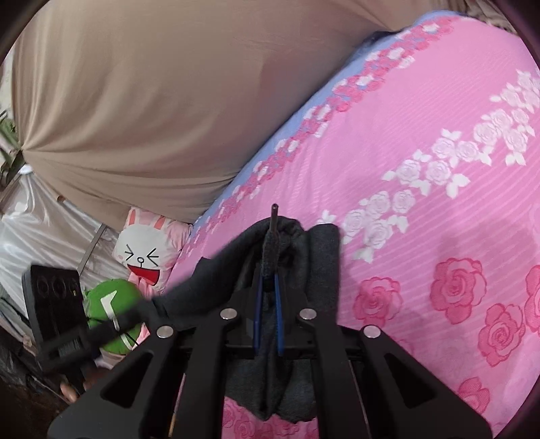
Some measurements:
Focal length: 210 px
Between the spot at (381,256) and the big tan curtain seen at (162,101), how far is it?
about 0.528 m

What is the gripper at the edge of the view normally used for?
It is used for grasping and picking up objects.

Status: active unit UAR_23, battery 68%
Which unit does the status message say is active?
The active unit is UAR_23.

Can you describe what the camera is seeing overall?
A black gripper reaches in from the bottom of the view toward a dark, folded item lying on pink fabric printed with roses and pale flowers. A large tan cloth hangs along the top and left. Further back on the left are some colourful items, including a round green one, near a white frame.

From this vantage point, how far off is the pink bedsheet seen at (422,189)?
about 0.128 m

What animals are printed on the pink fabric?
The pink fabric is printed with flowers, not animals.

